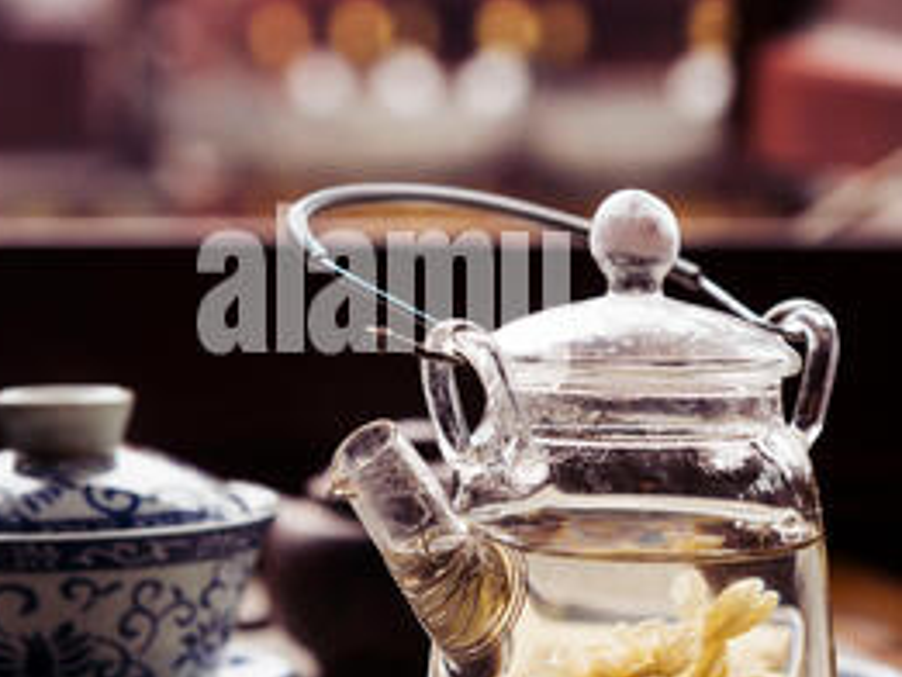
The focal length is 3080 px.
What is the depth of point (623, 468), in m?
0.577
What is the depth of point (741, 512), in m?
0.577
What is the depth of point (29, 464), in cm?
67.3
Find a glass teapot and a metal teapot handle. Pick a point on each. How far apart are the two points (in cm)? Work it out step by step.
Glass teapot: at (616, 595), depth ≈ 56.7 cm
Metal teapot handle: at (489, 208), depth ≈ 63.5 cm
Offset across the image ≈ 7.7 cm
Depth offset = 63.5 - 56.7 = 6.8 cm
Distance = √(offset across the image² + depth offset²) = √(7.7² + 6.8²) = 10.3 cm
